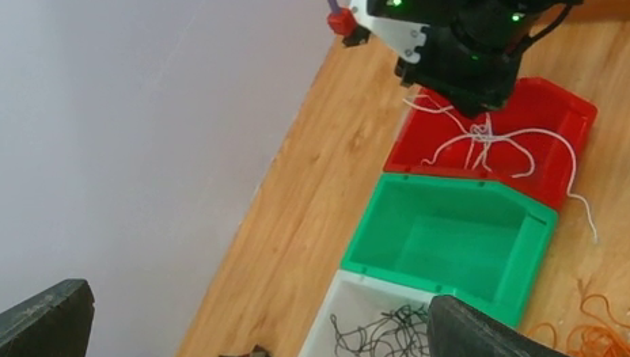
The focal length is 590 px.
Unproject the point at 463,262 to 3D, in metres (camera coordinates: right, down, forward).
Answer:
(0.157, 0.090, 0.636)

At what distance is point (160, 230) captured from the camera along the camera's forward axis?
800 millimetres

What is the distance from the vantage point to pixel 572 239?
1.916 ft

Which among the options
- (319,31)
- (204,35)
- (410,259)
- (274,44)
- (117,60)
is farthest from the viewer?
(319,31)

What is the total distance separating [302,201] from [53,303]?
0.72 m

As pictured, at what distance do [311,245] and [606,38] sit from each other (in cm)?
41.6

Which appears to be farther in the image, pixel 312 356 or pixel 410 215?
pixel 410 215

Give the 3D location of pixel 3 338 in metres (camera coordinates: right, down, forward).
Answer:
(-0.054, 0.028, 0.095)

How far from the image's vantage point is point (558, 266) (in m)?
0.58

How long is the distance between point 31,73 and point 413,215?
47.3 cm

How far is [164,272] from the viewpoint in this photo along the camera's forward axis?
0.81 metres

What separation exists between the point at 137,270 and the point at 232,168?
210mm

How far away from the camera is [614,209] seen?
22.72 inches

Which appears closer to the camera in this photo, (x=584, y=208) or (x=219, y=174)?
(x=584, y=208)

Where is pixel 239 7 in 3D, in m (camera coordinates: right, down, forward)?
(-0.111, -0.247, 0.866)

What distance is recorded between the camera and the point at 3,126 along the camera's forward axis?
642mm

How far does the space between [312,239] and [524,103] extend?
0.31 metres

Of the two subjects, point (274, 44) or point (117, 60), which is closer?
point (117, 60)

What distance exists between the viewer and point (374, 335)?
0.63 m

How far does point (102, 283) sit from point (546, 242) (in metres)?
0.53

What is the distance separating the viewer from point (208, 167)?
848 millimetres

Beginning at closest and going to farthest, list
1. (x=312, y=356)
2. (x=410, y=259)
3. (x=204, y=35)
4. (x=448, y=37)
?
1. (x=448, y=37)
2. (x=312, y=356)
3. (x=410, y=259)
4. (x=204, y=35)

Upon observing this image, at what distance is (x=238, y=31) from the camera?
0.87 meters
